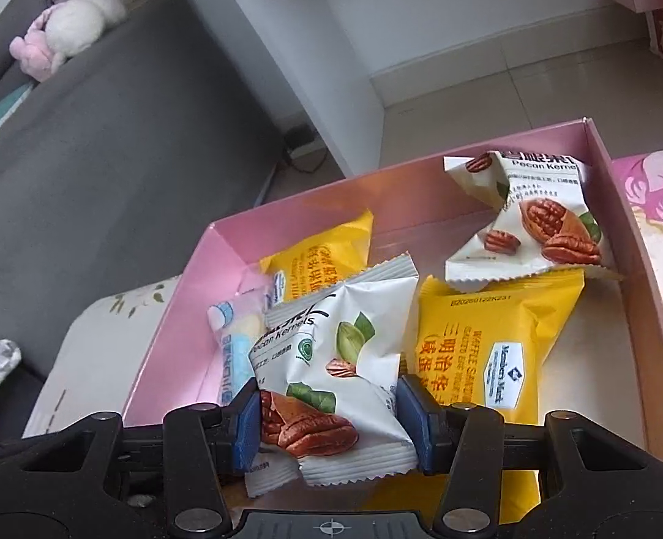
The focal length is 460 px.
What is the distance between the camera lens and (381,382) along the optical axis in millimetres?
126

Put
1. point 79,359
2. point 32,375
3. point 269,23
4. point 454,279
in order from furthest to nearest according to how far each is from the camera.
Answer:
point 269,23
point 32,375
point 79,359
point 454,279

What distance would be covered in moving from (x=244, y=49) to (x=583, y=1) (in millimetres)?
800

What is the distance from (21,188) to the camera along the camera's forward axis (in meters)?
0.48

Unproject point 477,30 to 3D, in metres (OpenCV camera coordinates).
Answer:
(0.336, -0.552, 0.915)

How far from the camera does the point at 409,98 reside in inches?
41.78

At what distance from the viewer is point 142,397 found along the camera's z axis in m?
0.23

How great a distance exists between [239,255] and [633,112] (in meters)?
0.78

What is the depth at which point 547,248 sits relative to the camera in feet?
0.56

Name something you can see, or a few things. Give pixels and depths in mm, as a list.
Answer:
- grey sofa (87,172): 579 mm
- yellow waffle pack (491,350): 143 mm
- pink box (186,343): 271 mm
- white pecan kernel pack (332,374): 123 mm

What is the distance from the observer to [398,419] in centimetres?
11.9

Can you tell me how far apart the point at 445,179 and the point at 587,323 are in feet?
0.36

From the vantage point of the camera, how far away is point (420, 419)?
0.10 metres

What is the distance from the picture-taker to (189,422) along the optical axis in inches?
3.44

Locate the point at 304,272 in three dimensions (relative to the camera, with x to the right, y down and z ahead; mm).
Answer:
(-13, 2, 214)

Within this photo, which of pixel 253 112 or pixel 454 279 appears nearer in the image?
pixel 454 279

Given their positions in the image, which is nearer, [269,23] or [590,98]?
[269,23]

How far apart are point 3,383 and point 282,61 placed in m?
0.58
